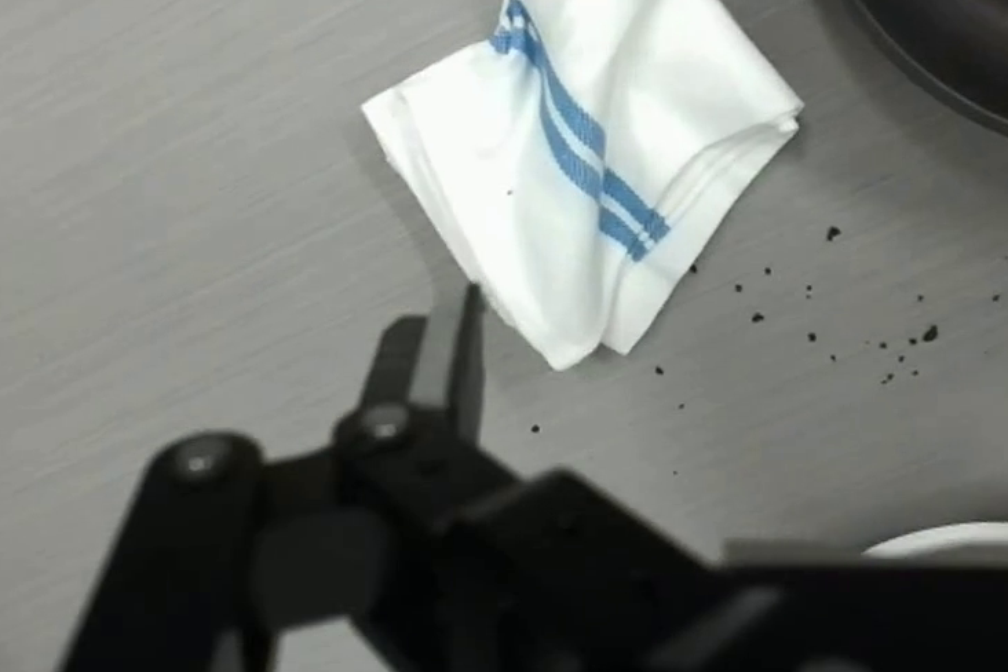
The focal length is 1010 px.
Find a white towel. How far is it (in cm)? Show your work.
Pixel: (579, 139)
Edge pixels: (480, 43), (711, 232)
Span in the image = √((711 - 480)² + (232 - 43)²) = 298 px
True span ≈ 12.7 cm
Depth = focal length · true span / span in the image = 1010 · 12.7 / 298 = 43.0 cm
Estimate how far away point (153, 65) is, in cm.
43.5
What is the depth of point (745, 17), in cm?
41.6
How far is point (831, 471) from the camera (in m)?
0.491
